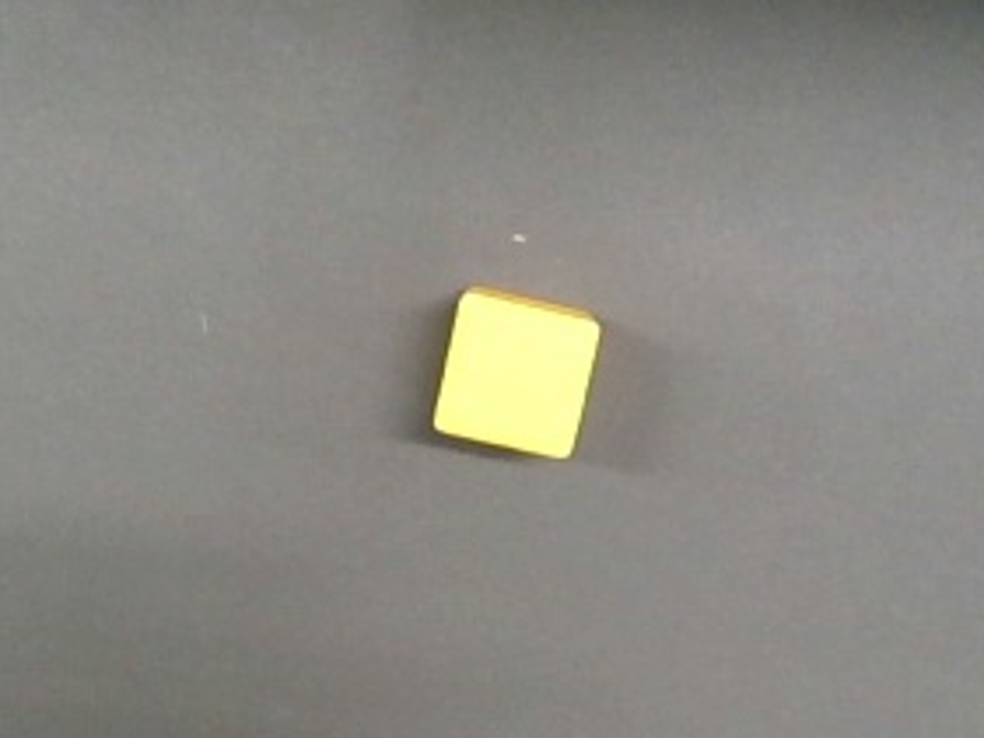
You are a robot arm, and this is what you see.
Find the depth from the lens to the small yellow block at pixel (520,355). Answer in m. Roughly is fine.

Maybe 0.47 m.

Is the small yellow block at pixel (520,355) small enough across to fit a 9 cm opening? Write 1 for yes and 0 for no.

1

